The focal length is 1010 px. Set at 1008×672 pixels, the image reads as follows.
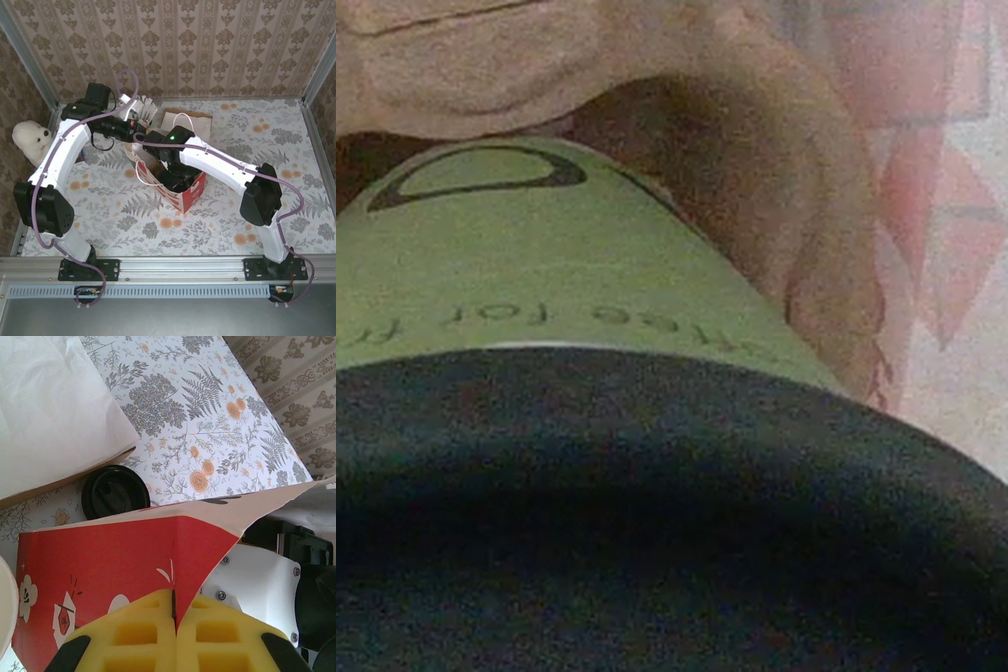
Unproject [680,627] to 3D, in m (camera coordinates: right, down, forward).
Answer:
(0.000, 0.016, 0.055)

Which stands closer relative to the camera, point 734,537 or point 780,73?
point 734,537

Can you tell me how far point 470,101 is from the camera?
0.136m

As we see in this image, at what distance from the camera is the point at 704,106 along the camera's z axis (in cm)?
14.7

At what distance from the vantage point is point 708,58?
140 mm

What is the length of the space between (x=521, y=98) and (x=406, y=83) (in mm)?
16

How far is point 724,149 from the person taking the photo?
15.0 cm

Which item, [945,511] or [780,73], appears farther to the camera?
[780,73]

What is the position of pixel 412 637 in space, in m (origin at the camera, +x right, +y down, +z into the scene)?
(-0.014, 0.016, 0.053)

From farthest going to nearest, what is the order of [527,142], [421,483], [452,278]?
[527,142] → [452,278] → [421,483]

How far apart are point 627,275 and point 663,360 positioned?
0.025 metres

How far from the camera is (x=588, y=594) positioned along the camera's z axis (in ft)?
0.180

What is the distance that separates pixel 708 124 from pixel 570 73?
0.023 metres

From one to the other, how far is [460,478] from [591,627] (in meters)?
0.011

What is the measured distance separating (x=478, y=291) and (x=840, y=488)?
0.035m

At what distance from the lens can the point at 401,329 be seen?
0.240 feet

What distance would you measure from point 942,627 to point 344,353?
45mm

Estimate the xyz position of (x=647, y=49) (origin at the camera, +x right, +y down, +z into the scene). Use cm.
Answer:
(-0.4, -3.9, 13.9)

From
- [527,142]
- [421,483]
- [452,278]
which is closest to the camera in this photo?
[421,483]

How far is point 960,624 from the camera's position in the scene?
0.066m

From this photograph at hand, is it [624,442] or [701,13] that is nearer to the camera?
[624,442]

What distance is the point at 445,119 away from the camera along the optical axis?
13.6 cm

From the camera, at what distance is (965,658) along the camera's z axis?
66 mm
